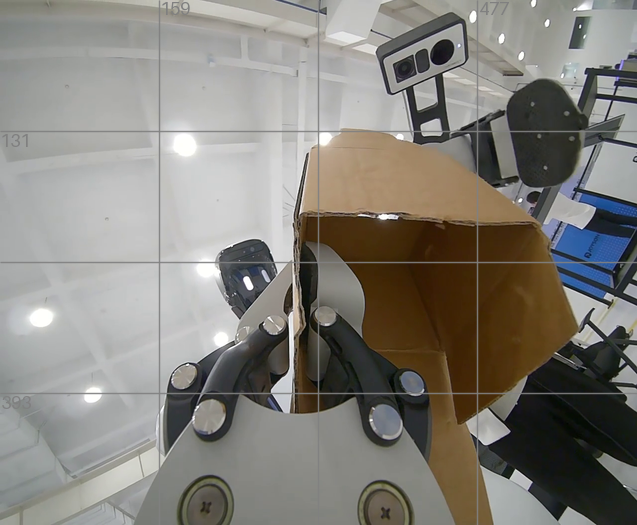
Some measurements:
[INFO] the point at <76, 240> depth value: 10.2 feet
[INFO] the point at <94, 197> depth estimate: 9.7 feet
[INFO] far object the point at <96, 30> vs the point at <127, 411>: The point at <127, 411>
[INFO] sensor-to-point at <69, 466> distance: 14.1 feet
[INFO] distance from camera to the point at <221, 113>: 9.1 feet
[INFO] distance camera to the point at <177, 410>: 0.2 feet
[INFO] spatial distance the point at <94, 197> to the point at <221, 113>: 6.3 feet
